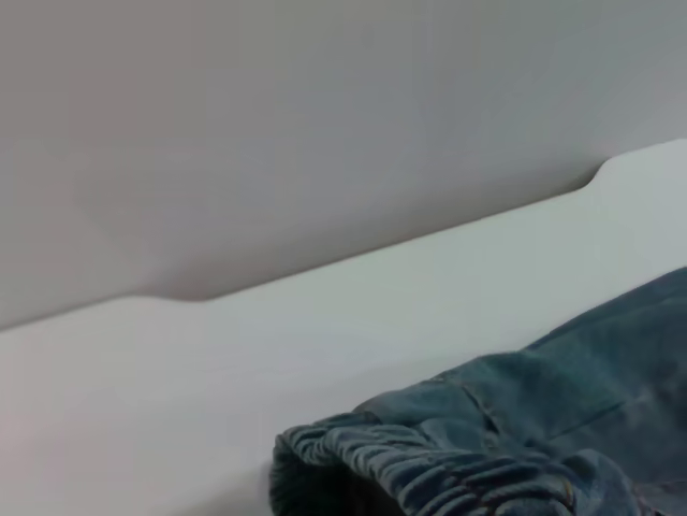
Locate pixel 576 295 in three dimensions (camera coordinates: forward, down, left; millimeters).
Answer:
(456, 24, -167)

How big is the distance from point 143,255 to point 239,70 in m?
0.145

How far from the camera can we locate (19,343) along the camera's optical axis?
1.411ft

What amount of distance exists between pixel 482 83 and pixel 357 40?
0.344 feet

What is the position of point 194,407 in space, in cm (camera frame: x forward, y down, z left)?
(39.4, 8.8, 8.5)

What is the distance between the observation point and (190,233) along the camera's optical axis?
441mm

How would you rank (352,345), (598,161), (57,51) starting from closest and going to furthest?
(57,51) → (352,345) → (598,161)

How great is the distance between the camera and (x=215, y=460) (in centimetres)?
36.9

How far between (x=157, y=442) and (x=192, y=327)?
3.34 inches

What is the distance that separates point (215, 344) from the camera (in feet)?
1.401

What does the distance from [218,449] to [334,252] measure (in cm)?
19.0

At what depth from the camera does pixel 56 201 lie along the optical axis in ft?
1.266

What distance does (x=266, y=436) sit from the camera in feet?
1.246

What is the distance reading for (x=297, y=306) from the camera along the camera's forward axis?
44.9cm

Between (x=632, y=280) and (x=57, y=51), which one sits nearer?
(x=57, y=51)

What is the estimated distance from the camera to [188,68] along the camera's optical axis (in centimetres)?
35.8

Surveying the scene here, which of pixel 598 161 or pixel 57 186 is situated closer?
pixel 57 186

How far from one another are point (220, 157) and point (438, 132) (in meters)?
0.157

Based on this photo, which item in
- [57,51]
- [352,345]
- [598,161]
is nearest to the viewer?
[57,51]

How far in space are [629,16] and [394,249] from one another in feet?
0.750

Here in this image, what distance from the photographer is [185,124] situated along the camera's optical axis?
1.250 feet

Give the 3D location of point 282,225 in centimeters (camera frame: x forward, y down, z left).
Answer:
(46.7, -2.6, 3.8)

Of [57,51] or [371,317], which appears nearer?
[57,51]
